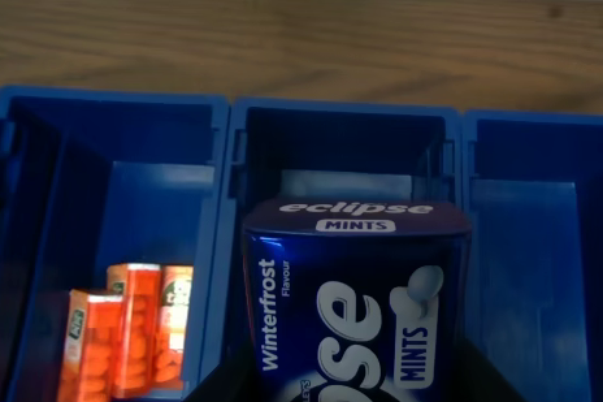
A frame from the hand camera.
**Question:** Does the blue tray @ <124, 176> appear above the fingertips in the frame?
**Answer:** Yes.

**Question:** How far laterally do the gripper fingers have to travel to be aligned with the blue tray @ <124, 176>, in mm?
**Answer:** It comes to 141mm left.

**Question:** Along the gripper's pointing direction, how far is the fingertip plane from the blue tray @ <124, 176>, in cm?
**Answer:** Approximately 14.4cm.

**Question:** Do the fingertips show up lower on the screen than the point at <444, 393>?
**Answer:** No.

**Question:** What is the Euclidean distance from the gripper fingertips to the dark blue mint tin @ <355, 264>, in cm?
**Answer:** Estimated at 3.9cm.

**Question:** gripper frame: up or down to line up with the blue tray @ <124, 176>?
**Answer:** Shift down.

